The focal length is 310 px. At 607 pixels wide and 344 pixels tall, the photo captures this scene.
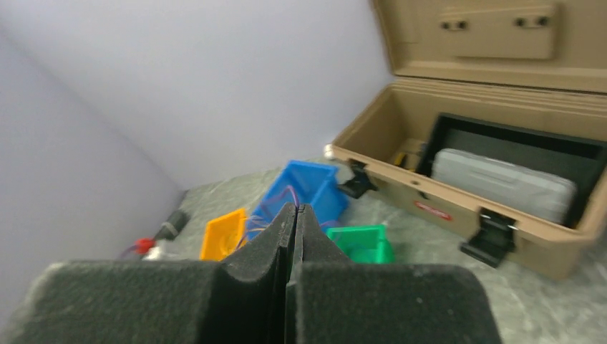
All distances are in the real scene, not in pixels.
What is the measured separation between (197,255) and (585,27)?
3.129 feet

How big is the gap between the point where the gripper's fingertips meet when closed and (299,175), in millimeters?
664

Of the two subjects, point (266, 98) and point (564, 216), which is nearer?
point (564, 216)

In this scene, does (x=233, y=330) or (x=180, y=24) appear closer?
(x=233, y=330)

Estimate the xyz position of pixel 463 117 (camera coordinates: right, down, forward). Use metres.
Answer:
(0.306, -0.105, 0.613)

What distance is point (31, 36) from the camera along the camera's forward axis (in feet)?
2.647

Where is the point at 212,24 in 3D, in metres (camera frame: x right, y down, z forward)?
(-0.224, -0.337, 0.715)

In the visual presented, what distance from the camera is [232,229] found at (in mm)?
852

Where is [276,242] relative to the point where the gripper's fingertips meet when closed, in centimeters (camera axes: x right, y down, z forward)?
(-0.4, 0.3, -5.6)

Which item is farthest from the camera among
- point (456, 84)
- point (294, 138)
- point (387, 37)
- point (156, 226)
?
point (156, 226)

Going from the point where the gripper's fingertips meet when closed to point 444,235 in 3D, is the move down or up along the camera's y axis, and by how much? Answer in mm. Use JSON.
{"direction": "down", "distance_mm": 108}

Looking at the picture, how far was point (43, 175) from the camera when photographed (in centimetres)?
79.6

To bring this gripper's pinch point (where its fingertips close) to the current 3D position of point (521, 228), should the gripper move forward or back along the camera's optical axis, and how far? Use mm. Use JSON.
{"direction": "forward", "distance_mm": 238}

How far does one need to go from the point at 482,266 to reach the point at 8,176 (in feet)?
3.443

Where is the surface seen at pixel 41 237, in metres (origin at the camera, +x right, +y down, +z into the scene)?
(-0.667, 0.166, 0.765)

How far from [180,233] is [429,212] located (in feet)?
2.543

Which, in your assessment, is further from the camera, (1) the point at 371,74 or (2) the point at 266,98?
(2) the point at 266,98

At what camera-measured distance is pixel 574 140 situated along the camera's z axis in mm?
481

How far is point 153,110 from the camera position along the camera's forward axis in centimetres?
92.9

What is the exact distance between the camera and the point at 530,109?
513 millimetres

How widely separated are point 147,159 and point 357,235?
2.714 ft

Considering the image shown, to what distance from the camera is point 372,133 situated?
715 mm

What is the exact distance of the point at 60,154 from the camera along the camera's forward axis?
0.843 meters

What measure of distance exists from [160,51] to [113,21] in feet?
0.395

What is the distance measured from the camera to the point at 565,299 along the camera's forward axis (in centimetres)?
45.9

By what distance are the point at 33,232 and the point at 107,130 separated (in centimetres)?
36.1

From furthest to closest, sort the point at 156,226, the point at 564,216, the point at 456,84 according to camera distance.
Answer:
1. the point at 156,226
2. the point at 456,84
3. the point at 564,216
